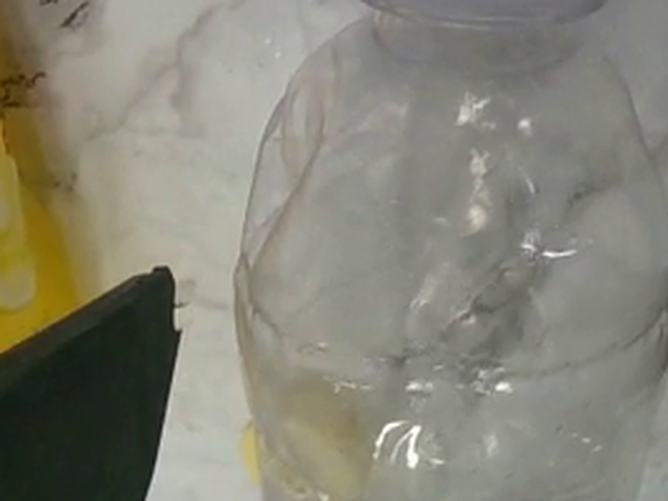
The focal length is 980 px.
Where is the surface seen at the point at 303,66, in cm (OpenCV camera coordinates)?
(-0.5, -3.3, 17.8)

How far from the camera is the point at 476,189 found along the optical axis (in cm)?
15.2

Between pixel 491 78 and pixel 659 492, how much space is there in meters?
0.103

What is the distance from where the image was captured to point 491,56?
0.147 metres

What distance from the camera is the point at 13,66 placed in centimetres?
20.7

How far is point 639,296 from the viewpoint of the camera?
0.526 ft

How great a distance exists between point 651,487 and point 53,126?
0.478 ft

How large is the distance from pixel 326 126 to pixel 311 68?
1.7 centimetres

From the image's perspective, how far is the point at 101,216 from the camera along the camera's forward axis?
221 mm

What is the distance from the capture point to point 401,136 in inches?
6.02

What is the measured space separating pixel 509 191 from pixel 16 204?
10.5 centimetres

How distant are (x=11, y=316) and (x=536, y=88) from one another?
0.117m

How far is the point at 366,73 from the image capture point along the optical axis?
157mm

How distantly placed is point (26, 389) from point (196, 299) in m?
0.118

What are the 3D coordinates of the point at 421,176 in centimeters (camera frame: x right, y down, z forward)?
(1.4, -1.2, 15.3)

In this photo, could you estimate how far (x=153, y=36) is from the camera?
18.8 centimetres

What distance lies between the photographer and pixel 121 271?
22.9 cm

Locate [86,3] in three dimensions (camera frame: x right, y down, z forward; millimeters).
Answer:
(-47, -47, 190)
